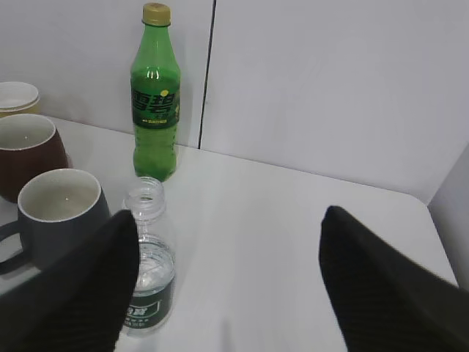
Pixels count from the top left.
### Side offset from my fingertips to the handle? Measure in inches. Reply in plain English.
I'd say 8.2 inches to the left.

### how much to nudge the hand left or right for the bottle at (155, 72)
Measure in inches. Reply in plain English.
Around 3.4 inches to the left.

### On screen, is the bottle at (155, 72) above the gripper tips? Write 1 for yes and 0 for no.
1.

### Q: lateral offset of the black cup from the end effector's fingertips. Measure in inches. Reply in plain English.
Estimate: 7.2 inches to the left.

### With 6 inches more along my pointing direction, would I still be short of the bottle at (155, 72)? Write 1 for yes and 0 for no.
1

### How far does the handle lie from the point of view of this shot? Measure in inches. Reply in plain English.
It's roughly 13.6 inches from the lens.

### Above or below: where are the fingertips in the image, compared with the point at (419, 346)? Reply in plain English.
The fingertips appear above the point at (419, 346) in the image.

